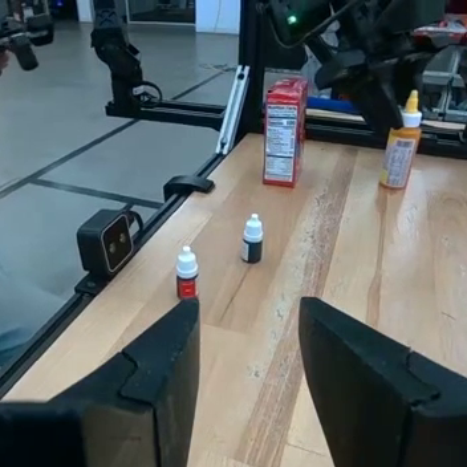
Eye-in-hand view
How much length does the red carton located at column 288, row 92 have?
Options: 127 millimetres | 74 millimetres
127 millimetres
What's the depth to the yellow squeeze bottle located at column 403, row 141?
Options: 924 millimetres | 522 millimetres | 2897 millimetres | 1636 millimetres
522 millimetres
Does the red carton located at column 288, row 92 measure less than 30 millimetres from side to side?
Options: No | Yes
No
